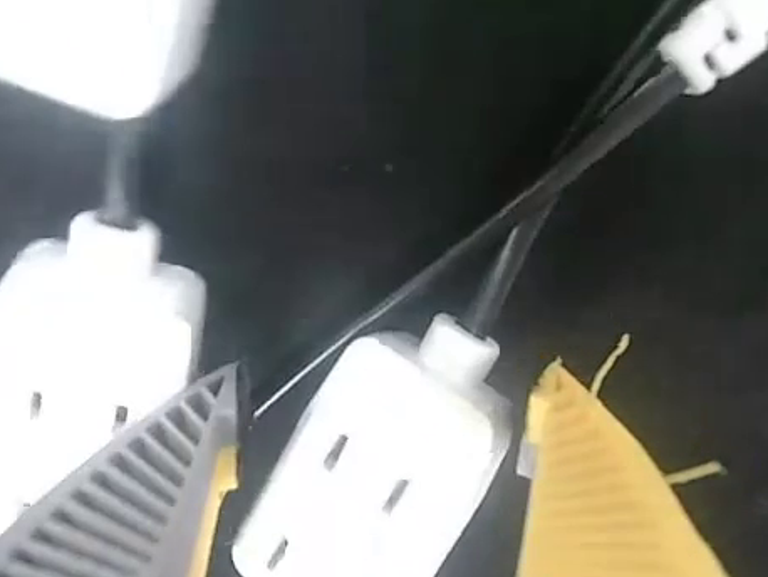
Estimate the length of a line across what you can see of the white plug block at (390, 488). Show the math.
Actual size ≈ 3.3 cm
Edges: (296, 430), (460, 531)
Size in the image = √((460 - 296)² + (531 - 430)²) = 193 px
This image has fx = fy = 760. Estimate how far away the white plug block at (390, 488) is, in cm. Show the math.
Depth = focal length × actual size / size in the image = 760 × 3.3 / 193 = 13.0 cm
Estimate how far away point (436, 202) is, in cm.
12.7
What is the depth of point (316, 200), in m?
0.126
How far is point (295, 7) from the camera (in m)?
0.110
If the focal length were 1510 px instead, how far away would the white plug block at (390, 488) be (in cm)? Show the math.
Depth = focal length × actual size / size in the image = 1510 × 3.3 / 193 = 25.8 cm
